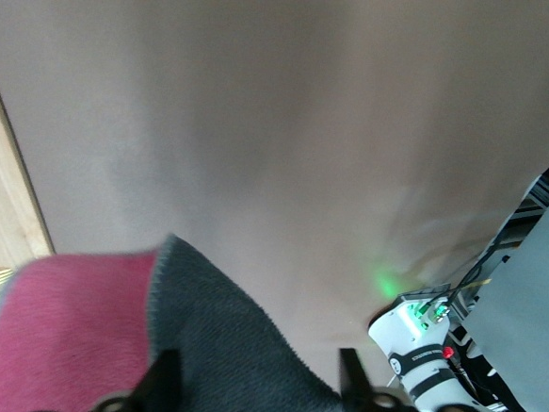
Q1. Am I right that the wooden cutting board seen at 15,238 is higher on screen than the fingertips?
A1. yes

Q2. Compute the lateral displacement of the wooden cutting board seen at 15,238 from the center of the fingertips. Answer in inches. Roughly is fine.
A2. left 12 inches

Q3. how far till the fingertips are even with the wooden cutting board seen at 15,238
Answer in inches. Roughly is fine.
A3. 11 inches

